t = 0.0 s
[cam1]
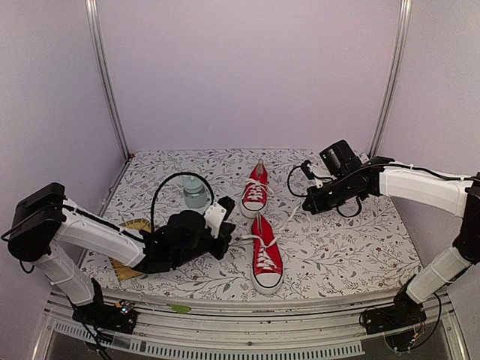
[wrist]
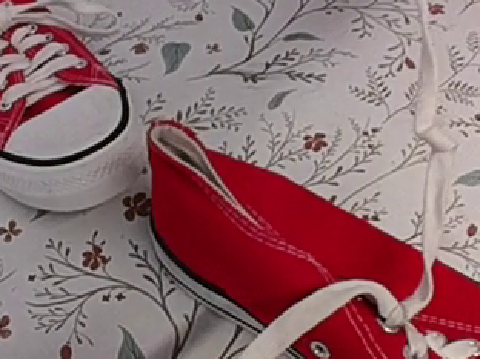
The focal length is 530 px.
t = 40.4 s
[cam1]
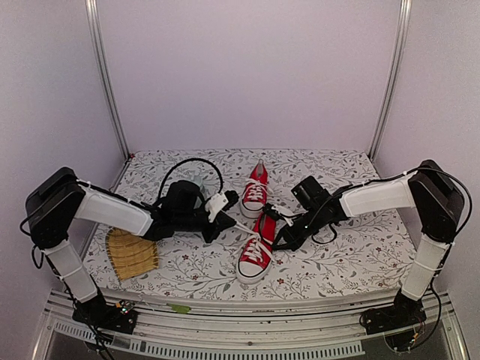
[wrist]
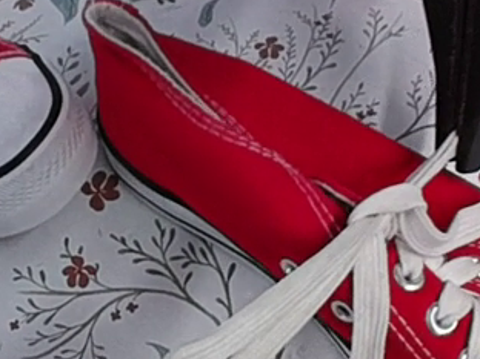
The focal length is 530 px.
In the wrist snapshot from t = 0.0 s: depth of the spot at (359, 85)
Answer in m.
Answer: Approximately 0.323 m.
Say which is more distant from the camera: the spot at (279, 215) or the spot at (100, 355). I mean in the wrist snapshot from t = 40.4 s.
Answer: The spot at (100, 355).
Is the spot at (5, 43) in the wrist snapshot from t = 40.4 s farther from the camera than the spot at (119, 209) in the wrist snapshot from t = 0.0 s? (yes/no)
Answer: No.
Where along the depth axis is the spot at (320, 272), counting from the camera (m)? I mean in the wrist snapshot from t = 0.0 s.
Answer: Approximately 0.178 m.
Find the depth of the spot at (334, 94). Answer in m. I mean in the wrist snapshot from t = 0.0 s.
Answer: Approximately 0.317 m.
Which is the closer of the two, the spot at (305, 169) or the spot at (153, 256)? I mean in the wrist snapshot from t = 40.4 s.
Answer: The spot at (305, 169).
